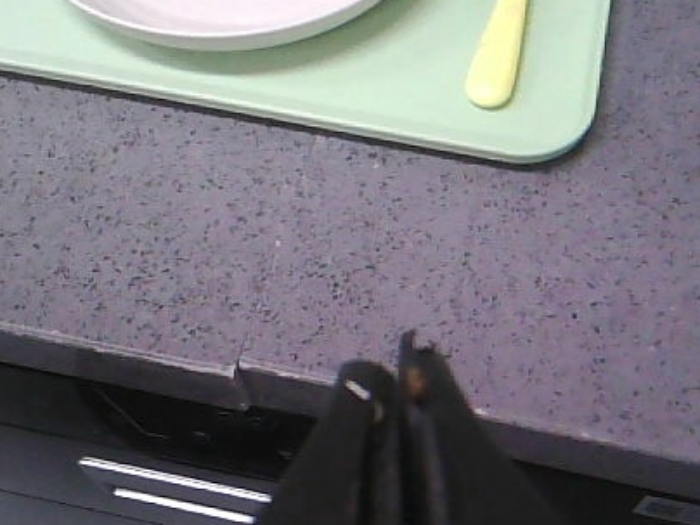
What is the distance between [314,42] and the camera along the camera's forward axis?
42.0cm

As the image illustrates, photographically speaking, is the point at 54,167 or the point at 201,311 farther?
the point at 54,167

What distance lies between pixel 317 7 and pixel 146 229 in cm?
14.9

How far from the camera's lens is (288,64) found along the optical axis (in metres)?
0.413

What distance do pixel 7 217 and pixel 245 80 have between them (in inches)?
4.85

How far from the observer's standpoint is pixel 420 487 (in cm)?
8.7

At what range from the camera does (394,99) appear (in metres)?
0.398

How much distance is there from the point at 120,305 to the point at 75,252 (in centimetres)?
3.5

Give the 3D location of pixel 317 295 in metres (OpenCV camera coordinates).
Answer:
(-0.013, 0.013, 0.350)

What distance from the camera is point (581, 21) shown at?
41.4cm

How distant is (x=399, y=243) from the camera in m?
0.360

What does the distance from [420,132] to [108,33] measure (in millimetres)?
176

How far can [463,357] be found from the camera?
33.1cm

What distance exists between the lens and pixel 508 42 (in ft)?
1.330

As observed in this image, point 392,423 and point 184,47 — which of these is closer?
point 392,423

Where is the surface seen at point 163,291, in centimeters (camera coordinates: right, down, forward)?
(-7.6, 1.2, 35.6)

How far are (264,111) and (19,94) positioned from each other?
0.413ft

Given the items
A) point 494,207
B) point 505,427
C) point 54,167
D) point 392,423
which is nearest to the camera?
point 392,423

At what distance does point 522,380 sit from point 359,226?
0.096 m

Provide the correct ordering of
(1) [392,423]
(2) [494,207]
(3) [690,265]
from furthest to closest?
(2) [494,207] > (3) [690,265] > (1) [392,423]

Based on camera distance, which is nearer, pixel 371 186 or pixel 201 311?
pixel 201 311

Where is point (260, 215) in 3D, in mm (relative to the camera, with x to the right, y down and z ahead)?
(-39, -21, 372)

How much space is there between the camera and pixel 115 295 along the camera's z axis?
0.357 m
